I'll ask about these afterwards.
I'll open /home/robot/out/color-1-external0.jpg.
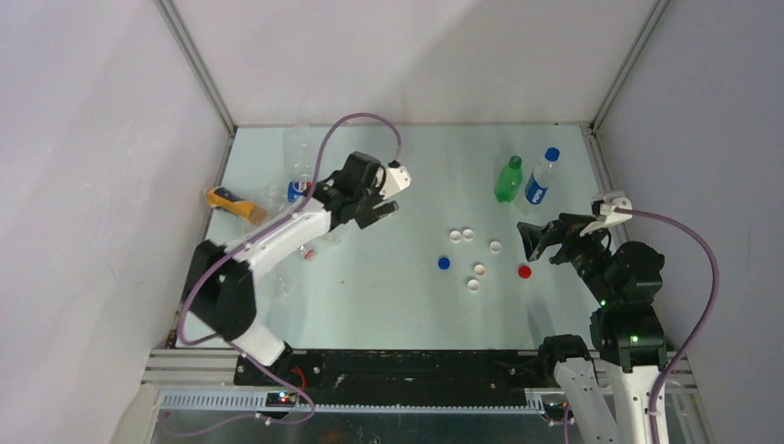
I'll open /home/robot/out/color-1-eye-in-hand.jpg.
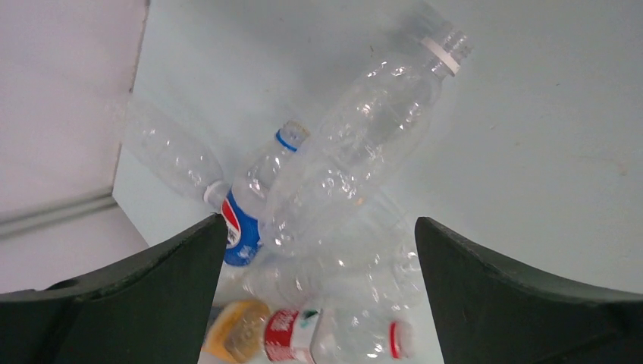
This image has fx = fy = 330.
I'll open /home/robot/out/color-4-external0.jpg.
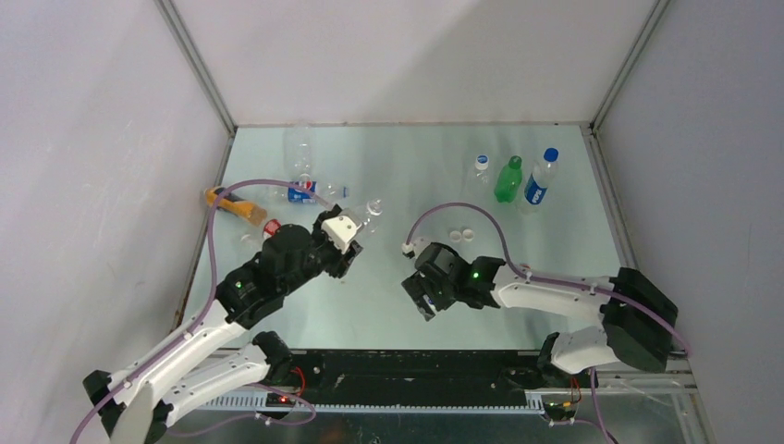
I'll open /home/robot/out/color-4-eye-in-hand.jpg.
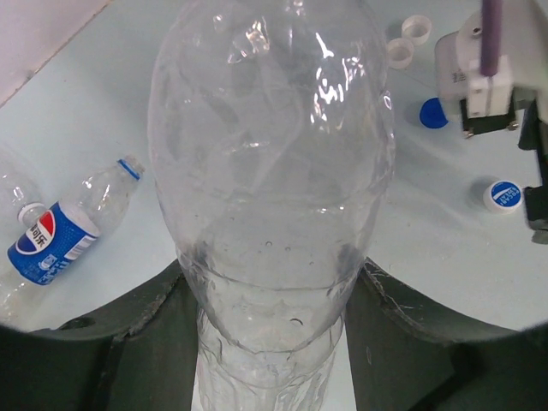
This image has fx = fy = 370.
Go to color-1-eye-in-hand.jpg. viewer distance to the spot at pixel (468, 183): 24cm
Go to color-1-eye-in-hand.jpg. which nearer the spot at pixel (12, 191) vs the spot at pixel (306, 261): The spot at pixel (306, 261)
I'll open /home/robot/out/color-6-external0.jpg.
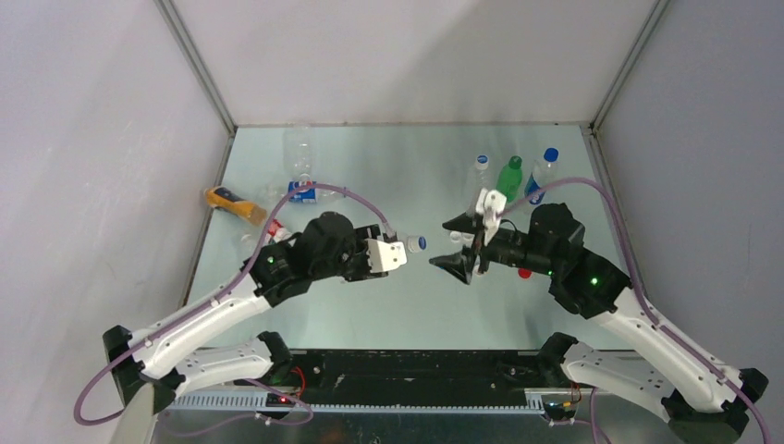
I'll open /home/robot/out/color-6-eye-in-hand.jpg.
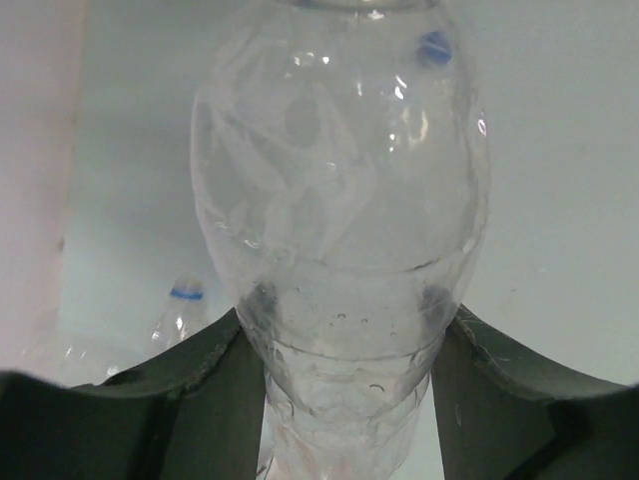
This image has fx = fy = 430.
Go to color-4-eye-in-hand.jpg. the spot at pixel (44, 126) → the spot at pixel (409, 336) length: 58cm
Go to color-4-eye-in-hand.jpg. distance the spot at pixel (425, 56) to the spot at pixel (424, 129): 9cm
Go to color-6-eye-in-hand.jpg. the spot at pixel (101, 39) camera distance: 57cm
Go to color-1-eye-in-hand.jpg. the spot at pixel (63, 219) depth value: 55cm
